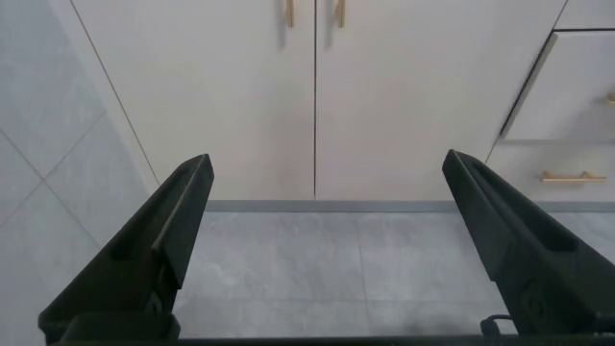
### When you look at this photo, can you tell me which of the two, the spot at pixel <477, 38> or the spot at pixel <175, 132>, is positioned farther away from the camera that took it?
the spot at pixel <175, 132>

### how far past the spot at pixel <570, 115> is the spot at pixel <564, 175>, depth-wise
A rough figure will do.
approximately 5 in

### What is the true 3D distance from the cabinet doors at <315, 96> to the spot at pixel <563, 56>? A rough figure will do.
approximately 17 in

